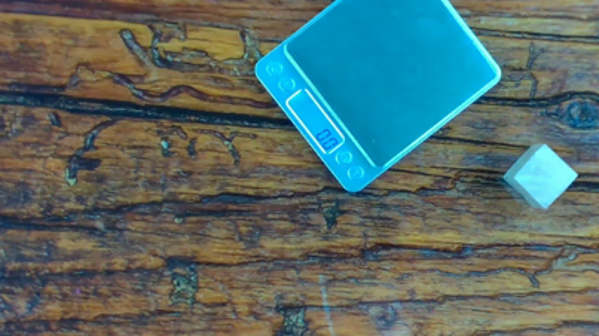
Quick check: width of the block? Report lengths in centimetres.
Answer: roughly 3 centimetres
teleop here, will the scale fit between the pads at 5.4 centimetres open?
Answer: no
What distance is the scale from the camera at? Report lengths in centimetres.
Answer: roughly 43 centimetres
depth of the block
Report lengths in centimetres.
Answer: roughly 41 centimetres
